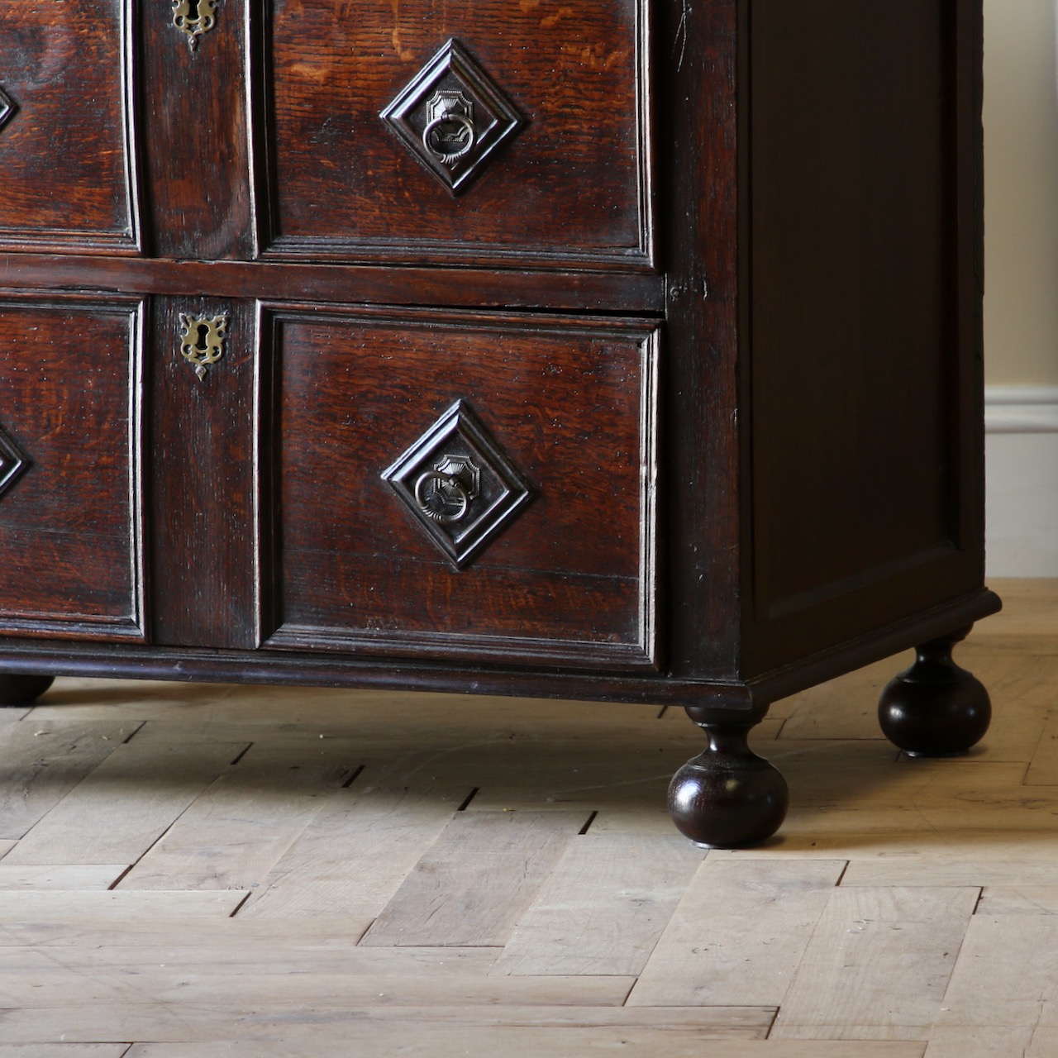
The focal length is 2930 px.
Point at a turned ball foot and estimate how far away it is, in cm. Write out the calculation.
Pixel: (936, 703)
Edge pixels: (918, 755), (959, 631)
Span in pixels = √((959 − 918)² + (755 − 631)²) = 131 px
True span ≈ 12.9 cm
Depth = focal length × true span / span in pixels = 2930 × 12.9 / 131 = 288.5 cm
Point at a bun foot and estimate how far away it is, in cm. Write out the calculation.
Pixel: (728, 793)
Edge pixels: (725, 725), (730, 847)
Span in pixels = √((730 − 725)² + (847 − 725)²) = 122 px
True span ≈ 11.0 cm
Depth = focal length × true span / span in pixels = 2930 × 11.0 / 122 = 264.2 cm
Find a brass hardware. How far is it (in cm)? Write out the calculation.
Pixel: (449, 127)
Edge pixels: (448, 165), (450, 91)
Span in pixels = √((450 − 448)² + (165 − 91)²) = 74 px
True span ≈ 6.5 cm
Depth = focal length × true span / span in pixels = 2930 × 6.5 / 74 = 257.4 cm
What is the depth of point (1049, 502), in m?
3.715
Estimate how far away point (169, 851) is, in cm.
267.8
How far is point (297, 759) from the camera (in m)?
2.956
